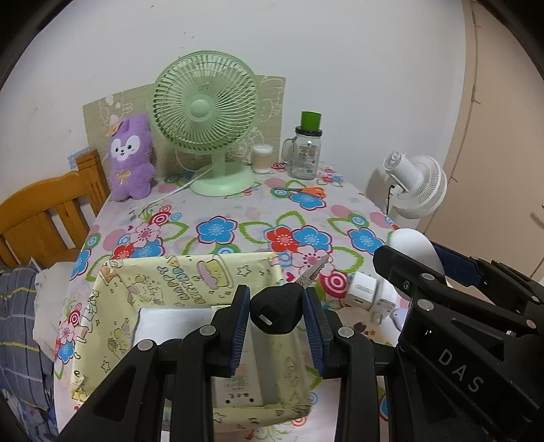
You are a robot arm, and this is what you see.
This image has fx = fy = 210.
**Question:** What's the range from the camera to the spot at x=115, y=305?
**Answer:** The spot at x=115, y=305 sits about 175 millimetres away.

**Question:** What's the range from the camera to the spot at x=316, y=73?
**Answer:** The spot at x=316, y=73 sits about 486 millimetres away.

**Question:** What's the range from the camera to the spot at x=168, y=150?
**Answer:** The spot at x=168, y=150 sits about 507 millimetres away.

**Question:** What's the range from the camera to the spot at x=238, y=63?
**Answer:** The spot at x=238, y=63 sits about 265 millimetres away.

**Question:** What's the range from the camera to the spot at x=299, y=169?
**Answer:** The spot at x=299, y=169 sits about 543 millimetres away.

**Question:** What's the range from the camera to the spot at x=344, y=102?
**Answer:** The spot at x=344, y=102 sits about 573 millimetres away.

